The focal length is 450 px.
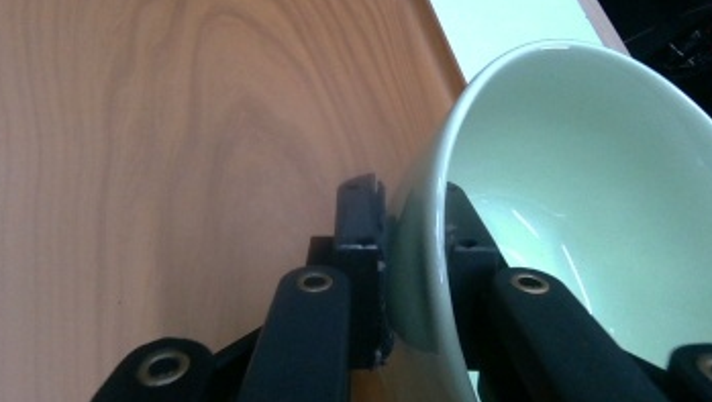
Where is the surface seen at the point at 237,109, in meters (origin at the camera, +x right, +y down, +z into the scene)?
(-0.054, -0.042, 0.202)

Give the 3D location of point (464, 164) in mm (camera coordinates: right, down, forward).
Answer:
(42, -14, 171)

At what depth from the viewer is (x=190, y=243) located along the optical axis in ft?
0.55

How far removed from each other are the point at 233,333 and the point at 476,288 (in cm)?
11.4

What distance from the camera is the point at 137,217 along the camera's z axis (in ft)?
0.53

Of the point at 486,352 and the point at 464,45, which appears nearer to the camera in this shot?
the point at 486,352

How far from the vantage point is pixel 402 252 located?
0.08 m

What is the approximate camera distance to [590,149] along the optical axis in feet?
0.49

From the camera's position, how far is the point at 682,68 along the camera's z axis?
1539 millimetres

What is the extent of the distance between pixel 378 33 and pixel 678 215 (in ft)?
0.64

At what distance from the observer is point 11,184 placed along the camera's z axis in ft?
0.49

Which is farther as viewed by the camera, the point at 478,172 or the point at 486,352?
the point at 478,172

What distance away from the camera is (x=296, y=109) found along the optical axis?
217 mm

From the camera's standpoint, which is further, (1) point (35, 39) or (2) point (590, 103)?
(1) point (35, 39)

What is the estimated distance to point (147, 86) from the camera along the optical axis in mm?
186

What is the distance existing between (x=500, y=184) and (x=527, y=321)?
0.406 ft

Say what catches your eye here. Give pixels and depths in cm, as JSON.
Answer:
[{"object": "tray", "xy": [123, 133], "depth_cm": 17.3}]
